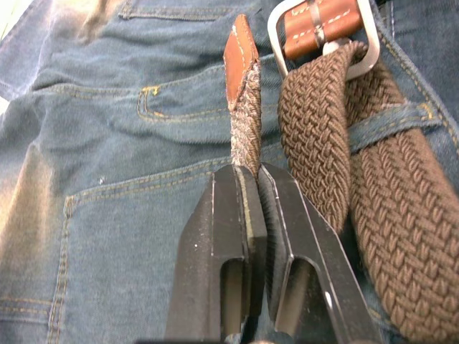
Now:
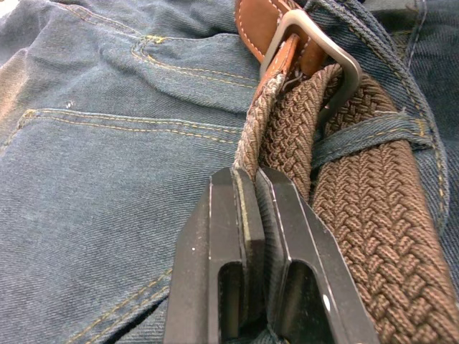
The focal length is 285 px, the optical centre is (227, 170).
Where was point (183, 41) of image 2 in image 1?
[177, 85]
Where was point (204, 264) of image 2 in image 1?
on the gripper
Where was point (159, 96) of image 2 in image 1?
[180, 147]
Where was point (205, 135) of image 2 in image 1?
hidden
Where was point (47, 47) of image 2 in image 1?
[57, 136]
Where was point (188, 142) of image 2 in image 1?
hidden
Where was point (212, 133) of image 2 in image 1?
hidden
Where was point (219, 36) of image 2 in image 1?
[209, 72]
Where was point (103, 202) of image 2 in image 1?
hidden
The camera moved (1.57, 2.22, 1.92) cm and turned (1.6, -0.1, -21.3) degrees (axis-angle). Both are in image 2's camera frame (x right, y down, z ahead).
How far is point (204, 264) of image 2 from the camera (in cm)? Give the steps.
Match in image 1: it moves with the camera, so can't triangulate
Depth ~ 5.7 cm
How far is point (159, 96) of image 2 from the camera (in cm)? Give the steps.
Match in image 1: (180, 147)
Lens distortion: small
Corrected for the turn = (180, 147) rotated by (-1.6, 0.1, 21.3) degrees = (191, 139)
Parallax in y = 139 - 96 = 43 px
Pixels from centre = 139 - 170 = -31 px
Depth = (focal length * move down - pixels from centre * move ahead) / parallax = (285 * 2.22 - (-31) * 1.92) / 43 = (632.7 - (-59.52)) / 43 = 692.22 / 43 = 16.1 cm
